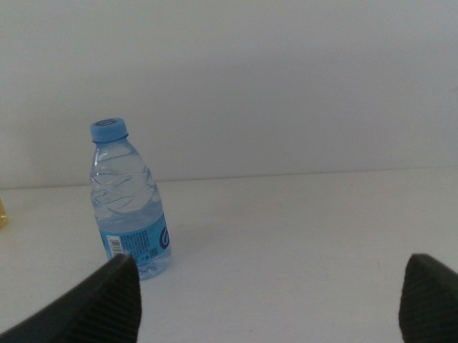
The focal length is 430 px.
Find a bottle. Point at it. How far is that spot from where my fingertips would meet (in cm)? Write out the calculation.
Where the fingertips would meet: at (272, 285), depth ≈ 11.9 cm
Bottle: at (126, 199), depth ≈ 40.7 cm
Ahead = object depth - fingertip depth = 40.7 - 11.9 = 28.8 cm
Right of the fingertips ≈ -12.1 cm
Down from the fingertips ≈ -0.5 cm
Straight-line distance = √(ahead² + right² + down²) = √(28.8² + (-12.1)² + (-0.5)²) = 31.2 cm
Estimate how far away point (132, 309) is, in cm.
11.0
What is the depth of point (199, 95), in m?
0.613
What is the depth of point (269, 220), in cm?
52.7
